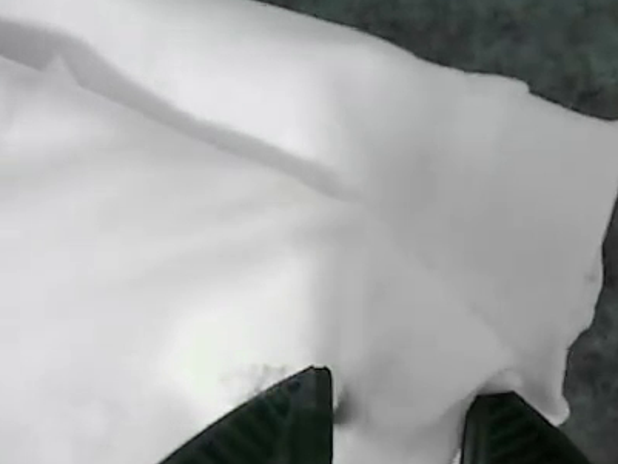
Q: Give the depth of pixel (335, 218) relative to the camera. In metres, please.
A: about 0.131 m
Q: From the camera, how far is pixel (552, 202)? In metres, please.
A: about 0.126 m
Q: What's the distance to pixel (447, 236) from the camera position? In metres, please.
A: about 0.130 m
